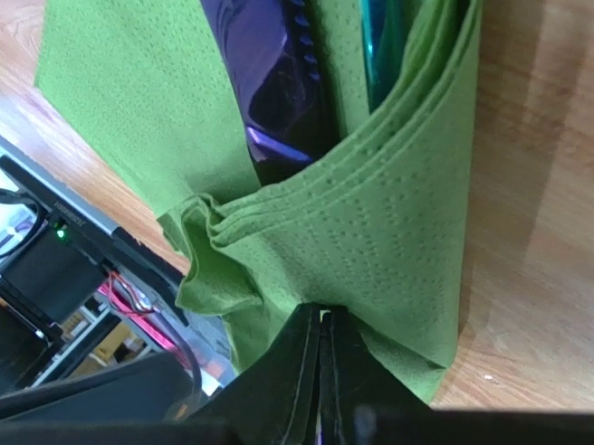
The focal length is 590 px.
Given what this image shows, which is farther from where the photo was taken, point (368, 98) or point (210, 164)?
point (210, 164)

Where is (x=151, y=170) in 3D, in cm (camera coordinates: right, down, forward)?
(-4.5, -1.6, 18.6)

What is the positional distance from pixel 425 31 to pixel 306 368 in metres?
0.062

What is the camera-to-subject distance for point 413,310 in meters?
0.112

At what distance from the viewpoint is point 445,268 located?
0.100 meters

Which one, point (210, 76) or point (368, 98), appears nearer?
point (368, 98)

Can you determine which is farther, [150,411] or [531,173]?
[150,411]

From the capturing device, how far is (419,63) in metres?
0.066

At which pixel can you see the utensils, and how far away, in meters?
(264, 49), 0.086 meters

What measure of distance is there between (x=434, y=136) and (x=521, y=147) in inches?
0.43

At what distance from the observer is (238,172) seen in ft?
0.458

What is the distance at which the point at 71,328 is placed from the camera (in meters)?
0.436

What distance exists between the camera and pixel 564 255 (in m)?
0.081

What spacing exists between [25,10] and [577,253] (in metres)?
0.156

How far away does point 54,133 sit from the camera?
275mm

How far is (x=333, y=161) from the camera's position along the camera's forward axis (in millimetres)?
85

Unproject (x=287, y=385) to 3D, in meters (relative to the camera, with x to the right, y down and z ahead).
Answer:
(-0.001, 0.026, 0.092)

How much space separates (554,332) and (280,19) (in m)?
0.069
